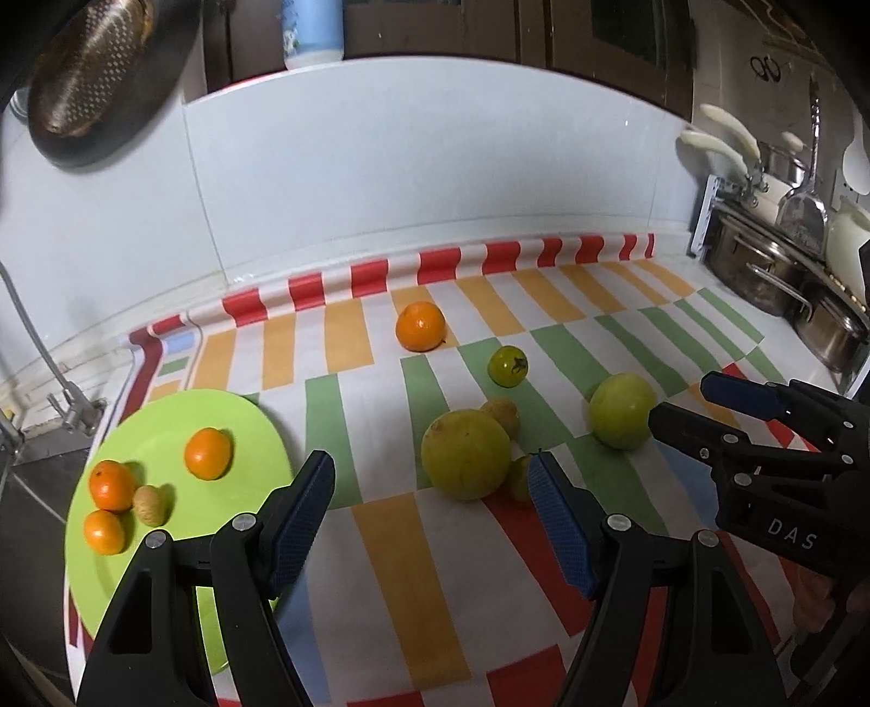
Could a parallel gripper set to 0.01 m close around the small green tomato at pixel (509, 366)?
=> no
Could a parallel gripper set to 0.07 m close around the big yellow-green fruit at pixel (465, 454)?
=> yes
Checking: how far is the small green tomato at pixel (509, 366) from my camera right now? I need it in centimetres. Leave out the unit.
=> 22.7
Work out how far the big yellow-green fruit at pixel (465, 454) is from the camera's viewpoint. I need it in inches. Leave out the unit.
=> 6.1
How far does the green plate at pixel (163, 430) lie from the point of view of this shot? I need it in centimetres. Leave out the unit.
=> 20.1
